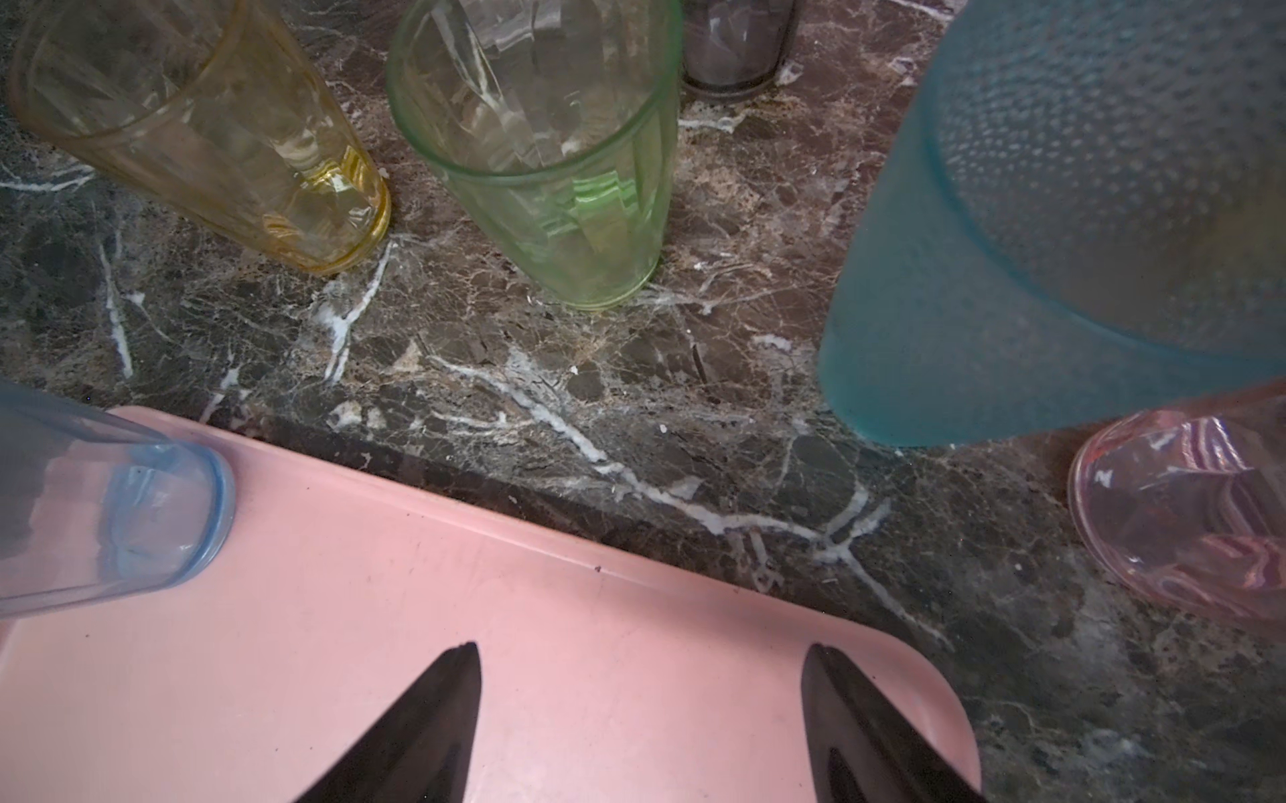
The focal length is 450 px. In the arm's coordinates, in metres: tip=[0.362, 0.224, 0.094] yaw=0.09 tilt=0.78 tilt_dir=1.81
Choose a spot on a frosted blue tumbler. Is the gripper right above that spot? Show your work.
Frosted blue tumbler: at (114, 497)
Spot straight below the gripper: (662, 626)
Offset right in the picture ≈ -0.186 m
Offset up in the picture ≈ 0.042 m
Picture right, in the arm's axes = (cos(yaw), sin(yaw)) = (cos(0.09), sin(0.09)) = (0.996, 0.090)
Picture up, in the arm's axes = (-sin(yaw), cos(yaw)) = (-0.090, 0.996)
Move = offset right × picture right + offset up × picture up = -0.186 × (0.996, 0.090) + 0.042 × (-0.090, 0.996) = (-0.189, 0.025) m
New position = tip + move = (0.362, 0.224) + (-0.189, 0.025) = (0.173, 0.249) m
Length of the move = √((-0.189)² + 0.025²) = 0.191 m
Lined up (within 0.02 m)? 0.191 ≥ 0.02, so no
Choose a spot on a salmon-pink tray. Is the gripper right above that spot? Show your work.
Salmon-pink tray: at (198, 692)
Spot straight below the gripper: (662, 626)
Offset right in the picture ≈ -0.189 m
Offset up in the picture ≈ -0.025 m
Picture right, in the arm's axes = (cos(yaw), sin(yaw)) = (cos(0.09), sin(0.09)) = (0.996, 0.090)
Picture up, in the arm's axes = (-sin(yaw), cos(yaw)) = (-0.090, 0.996)
Move = offset right × picture right + offset up × picture up = -0.189 × (0.996, 0.090) + (-0.025) × (-0.090, 0.996) = (-0.186, -0.042) m
New position = tip + move = (0.362, 0.224) + (-0.186, -0.042) = (0.176, 0.182) m
Length of the move = √((-0.186)² + (-0.042)²) = 0.191 m
Lined up (within 0.02 m)? 0.191 ≥ 0.02, so no
